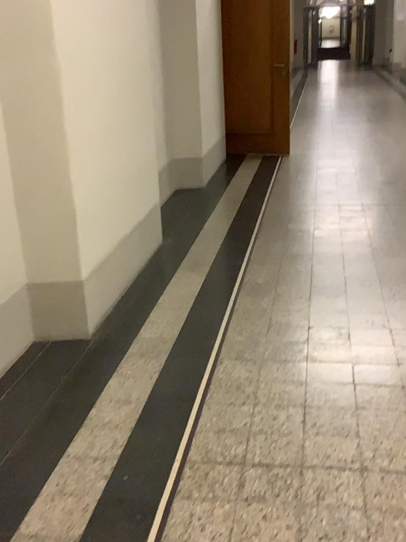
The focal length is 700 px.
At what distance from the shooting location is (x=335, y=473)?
7.57 feet

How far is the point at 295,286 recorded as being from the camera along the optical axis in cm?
394

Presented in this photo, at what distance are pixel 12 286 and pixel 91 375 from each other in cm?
55

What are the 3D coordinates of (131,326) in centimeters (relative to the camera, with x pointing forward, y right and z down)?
(358, -36, 28)

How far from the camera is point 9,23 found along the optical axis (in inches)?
117

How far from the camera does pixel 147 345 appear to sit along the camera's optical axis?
3.33m

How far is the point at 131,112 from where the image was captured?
4226mm

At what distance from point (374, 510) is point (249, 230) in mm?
2950

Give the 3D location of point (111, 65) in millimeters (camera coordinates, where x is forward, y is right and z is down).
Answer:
(3734, -480, -1078)

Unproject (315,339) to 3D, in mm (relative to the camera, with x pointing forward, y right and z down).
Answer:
(3321, 539, 327)

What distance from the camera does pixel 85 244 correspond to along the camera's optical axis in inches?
138

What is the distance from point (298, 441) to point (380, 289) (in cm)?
161

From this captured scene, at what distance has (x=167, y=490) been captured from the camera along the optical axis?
2.26m

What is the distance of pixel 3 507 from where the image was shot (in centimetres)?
222

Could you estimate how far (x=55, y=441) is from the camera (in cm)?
258

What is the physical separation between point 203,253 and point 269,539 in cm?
267
